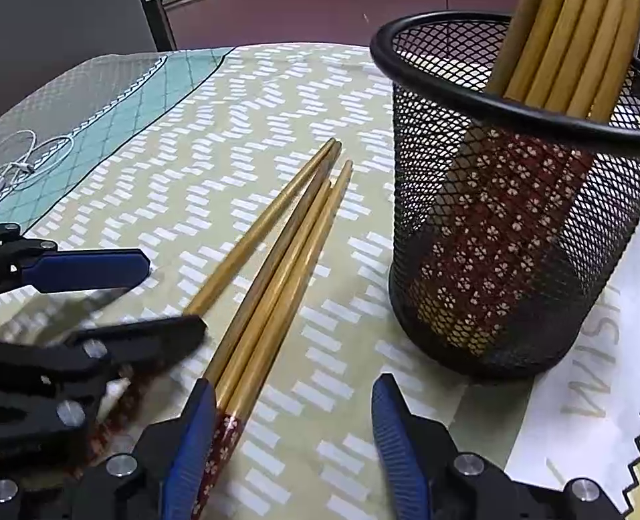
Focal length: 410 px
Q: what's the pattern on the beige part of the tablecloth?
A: It has rows of short white dashes that look a bit like brickwork.
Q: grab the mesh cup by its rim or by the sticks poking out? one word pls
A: Rim
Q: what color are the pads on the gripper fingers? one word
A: Blue
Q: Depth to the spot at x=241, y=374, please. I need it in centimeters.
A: ~14.0 centimetres
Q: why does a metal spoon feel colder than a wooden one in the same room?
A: Metal conducts heat away from your hand faster than wood does.
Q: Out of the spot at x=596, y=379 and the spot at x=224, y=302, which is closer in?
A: the spot at x=596, y=379
